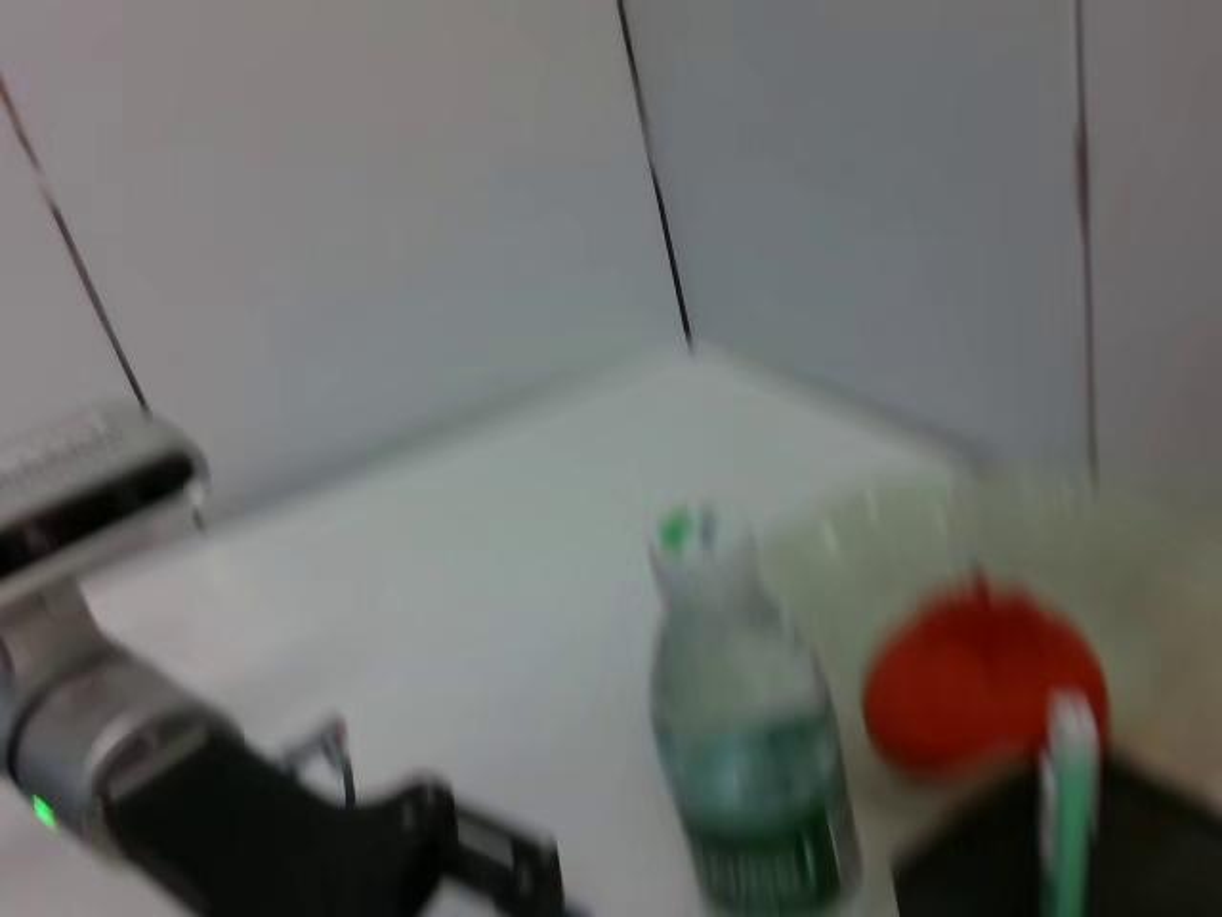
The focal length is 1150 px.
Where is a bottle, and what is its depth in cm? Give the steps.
Location: (745, 767)
Edges: (653, 731), (829, 696)
Span in pixels = sqrt((829 - 653)^2 + (731 - 696)^2) = 179 px
Actual span: about 5.8 cm
Distance from the camera = focal length * actual span / span in pixels = 1150 * 5.8 / 179 = 37.3 cm
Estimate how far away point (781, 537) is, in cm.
56.2
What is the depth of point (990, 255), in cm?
60.8
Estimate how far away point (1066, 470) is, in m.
0.628
